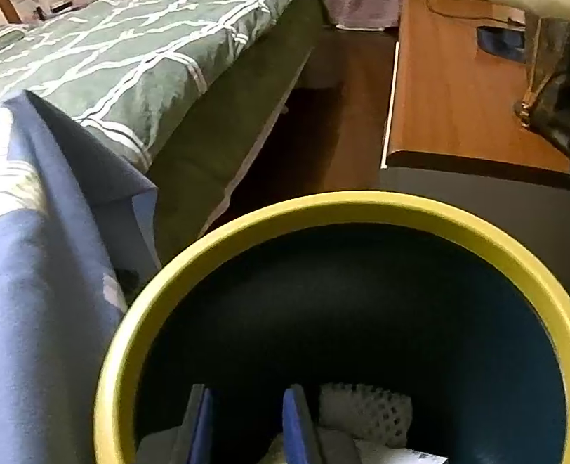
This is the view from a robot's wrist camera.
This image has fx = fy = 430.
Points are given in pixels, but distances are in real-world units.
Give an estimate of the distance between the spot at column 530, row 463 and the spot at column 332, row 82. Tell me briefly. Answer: About 2179 mm, straight-line.
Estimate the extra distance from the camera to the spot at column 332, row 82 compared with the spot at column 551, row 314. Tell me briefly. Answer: Around 1969 mm, I think.
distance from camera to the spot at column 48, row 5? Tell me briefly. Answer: Estimated at 2706 mm.
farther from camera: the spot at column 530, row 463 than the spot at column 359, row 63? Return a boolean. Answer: false
